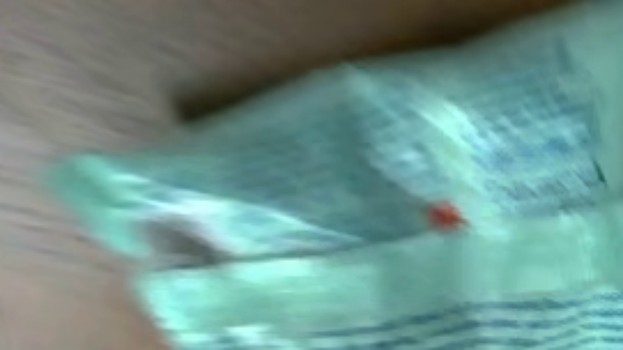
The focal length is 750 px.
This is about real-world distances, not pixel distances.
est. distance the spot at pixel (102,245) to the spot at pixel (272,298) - 7.6 centimeters.
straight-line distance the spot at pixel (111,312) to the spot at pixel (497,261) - 12.8 centimeters.
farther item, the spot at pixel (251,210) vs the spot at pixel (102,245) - The spot at pixel (102,245).
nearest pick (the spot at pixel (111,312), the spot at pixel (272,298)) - The spot at pixel (272,298).
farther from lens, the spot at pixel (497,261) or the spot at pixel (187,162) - The spot at pixel (187,162).
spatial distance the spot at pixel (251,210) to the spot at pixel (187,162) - 2.0 centimeters.
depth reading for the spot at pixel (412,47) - 14.2 centimeters.
